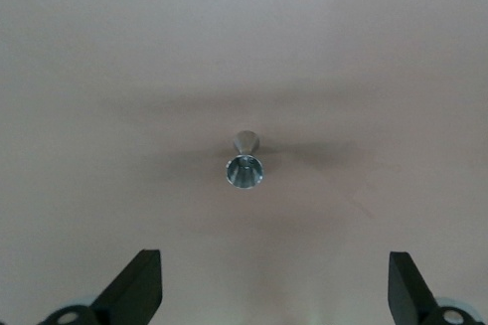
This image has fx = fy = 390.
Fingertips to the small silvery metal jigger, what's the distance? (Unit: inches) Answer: Around 13.7 inches
